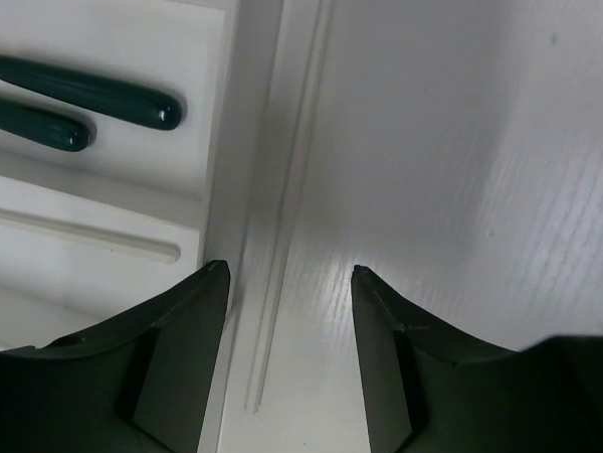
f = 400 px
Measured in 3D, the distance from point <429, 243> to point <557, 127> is 6.4 centimetres.
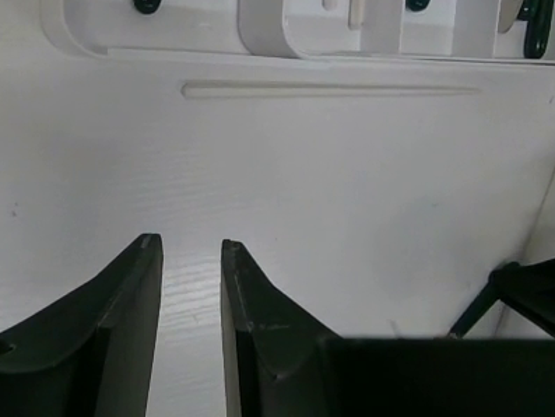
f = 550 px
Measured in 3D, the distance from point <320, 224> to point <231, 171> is 7.7 centimetres.
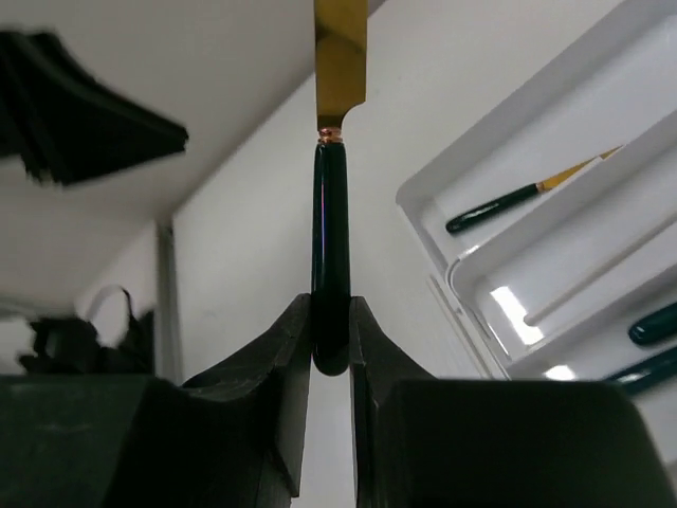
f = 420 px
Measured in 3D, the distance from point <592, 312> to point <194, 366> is 45.2 centimetres.
